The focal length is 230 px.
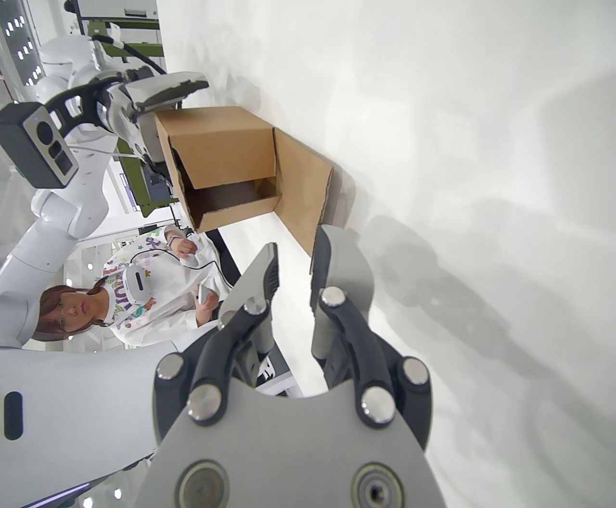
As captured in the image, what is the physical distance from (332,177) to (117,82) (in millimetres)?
252

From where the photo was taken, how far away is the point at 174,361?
0.217 feet

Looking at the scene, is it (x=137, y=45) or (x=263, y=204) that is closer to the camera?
(x=263, y=204)

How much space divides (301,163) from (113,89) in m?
0.20

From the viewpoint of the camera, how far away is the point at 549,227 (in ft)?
0.20

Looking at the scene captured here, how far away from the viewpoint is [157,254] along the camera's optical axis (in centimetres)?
93.0

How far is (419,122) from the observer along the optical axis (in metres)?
0.09

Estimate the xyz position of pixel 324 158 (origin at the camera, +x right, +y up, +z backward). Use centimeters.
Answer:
(1.3, 5.0, -14.2)

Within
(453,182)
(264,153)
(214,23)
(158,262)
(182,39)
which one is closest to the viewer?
(453,182)

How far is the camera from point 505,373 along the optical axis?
3.27 inches

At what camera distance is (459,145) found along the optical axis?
0.08 m

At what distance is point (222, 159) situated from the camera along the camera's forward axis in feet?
0.57

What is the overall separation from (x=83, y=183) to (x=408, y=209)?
1.681ft

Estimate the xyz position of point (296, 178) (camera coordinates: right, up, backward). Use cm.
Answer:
(-0.6, 4.6, -17.4)

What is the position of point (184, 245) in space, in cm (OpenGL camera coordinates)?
(-44.9, -2.4, -85.2)

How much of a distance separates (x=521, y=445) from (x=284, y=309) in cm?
26.1

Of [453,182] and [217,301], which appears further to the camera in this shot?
[217,301]

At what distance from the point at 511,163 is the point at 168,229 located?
115.2 cm

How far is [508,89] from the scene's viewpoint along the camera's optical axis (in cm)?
6.0

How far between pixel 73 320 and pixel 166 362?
39.58 inches

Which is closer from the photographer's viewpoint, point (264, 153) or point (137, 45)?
point (264, 153)

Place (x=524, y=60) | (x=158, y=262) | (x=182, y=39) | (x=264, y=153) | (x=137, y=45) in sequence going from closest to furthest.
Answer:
(x=524, y=60), (x=264, y=153), (x=182, y=39), (x=137, y=45), (x=158, y=262)

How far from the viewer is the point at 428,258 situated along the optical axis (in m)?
0.10
